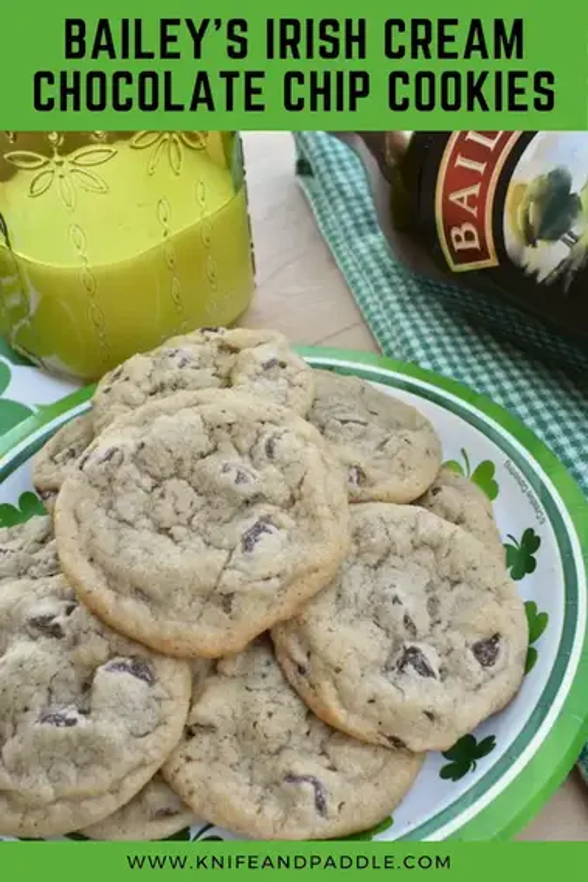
Quick check: width of the chocolate chip cookie at pixel 204,520, in millimetres? -> around 78mm
Give the depth of the chocolate chip cookie at pixel 204,520 relative to the camera. Report lengths in millimetres. -> around 372mm
